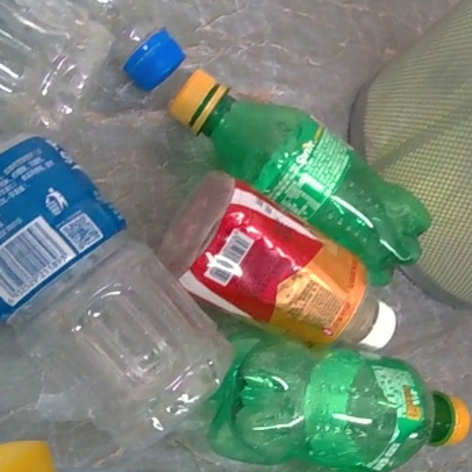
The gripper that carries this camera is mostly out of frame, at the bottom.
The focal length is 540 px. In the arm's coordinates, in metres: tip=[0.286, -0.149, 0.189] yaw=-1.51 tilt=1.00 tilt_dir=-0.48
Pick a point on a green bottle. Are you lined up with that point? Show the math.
Green bottle: at (272, 147)
Going straight down, the gripper lands at: (77, 466)
Error right in the picture ≈ 0.072 m
Error up in the picture ≈ 0.157 m
Picture right, in the arm's axes = (cos(yaw), sin(yaw)) = (cos(-1.51), sin(-1.51)) = (0.061, -0.998)
Picture up, in the arm's axes = (-sin(yaw), cos(yaw)) = (0.998, 0.061)
Move = error right × picture right + error up × picture up = 0.072 × (0.061, -0.998) + 0.157 × (0.998, 0.061) = (0.161, -0.062) m
Target = tip + move = (0.286, -0.149) + (0.161, -0.062) = (0.447, -0.211) m
Length of the move = √(0.161² + (-0.062)²) = 0.173 m
Lined up (within 0.02 m)? 0.173 ≥ 0.02, so no
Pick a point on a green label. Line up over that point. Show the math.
Green label: at (305, 172)
Going straight down, the gripper lands at: (77, 466)
Error right in the picture ≈ 0.088 m
Error up in the picture ≈ 0.145 m
Picture right, in the arm's axes = (cos(yaw), sin(yaw)) = (cos(-1.51), sin(-1.51)) = (0.061, -0.998)
Picture up, in the arm's axes = (-sin(yaw), cos(yaw)) = (0.998, 0.061)
Move = error right × picture right + error up × picture up = 0.088 × (0.061, -0.998) + 0.145 × (0.998, 0.061) = (0.150, -0.079) m
Target = tip + move = (0.286, -0.149) + (0.150, -0.079) = (0.436, -0.228) m
Length of the move = √(0.150² + (-0.079)²) = 0.170 m
Lined up before the move (within 0.02 m)? 0.170 ≥ 0.02, so no
